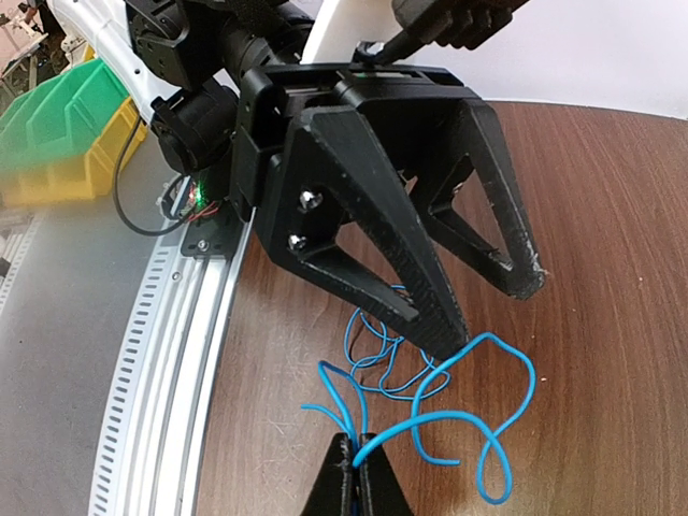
Distance of the spot at (442,33) from the lens? Answer in cm. Round it.
11
Estimate depth: the spot at (590,49). Answer in cm. Round it.
39
Depth to the spot at (348,320), please. Answer in cm. Round it.
32
